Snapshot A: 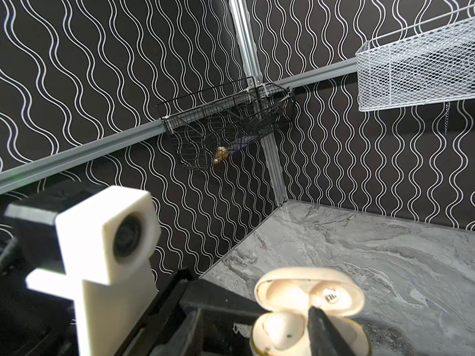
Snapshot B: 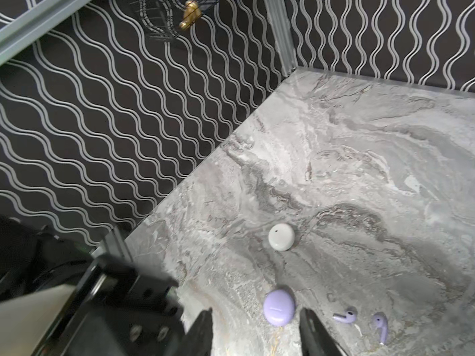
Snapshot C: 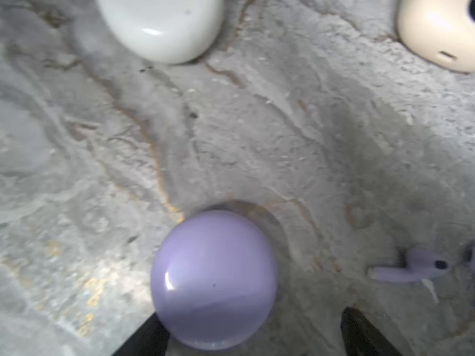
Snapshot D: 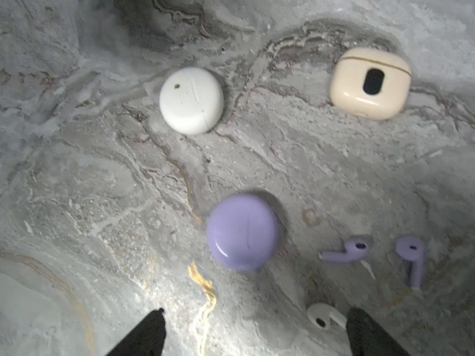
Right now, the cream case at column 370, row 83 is 0.159 meters from the gripper tips.
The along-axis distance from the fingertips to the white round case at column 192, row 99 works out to 0.117 meters.
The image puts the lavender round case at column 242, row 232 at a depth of 0.150 meters.
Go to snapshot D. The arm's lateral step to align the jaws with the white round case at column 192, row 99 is 0.045 meters to the left.
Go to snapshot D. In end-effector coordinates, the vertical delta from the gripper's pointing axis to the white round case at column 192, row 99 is 0.072 meters up.
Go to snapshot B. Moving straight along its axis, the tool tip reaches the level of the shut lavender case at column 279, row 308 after 0.172 meters.
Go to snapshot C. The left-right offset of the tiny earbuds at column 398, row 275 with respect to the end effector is 0.069 meters to the right.
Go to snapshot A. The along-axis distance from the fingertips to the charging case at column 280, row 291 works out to 0.021 meters.
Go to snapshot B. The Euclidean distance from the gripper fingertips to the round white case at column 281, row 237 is 0.317 meters.
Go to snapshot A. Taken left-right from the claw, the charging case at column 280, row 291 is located 0.014 meters to the right.
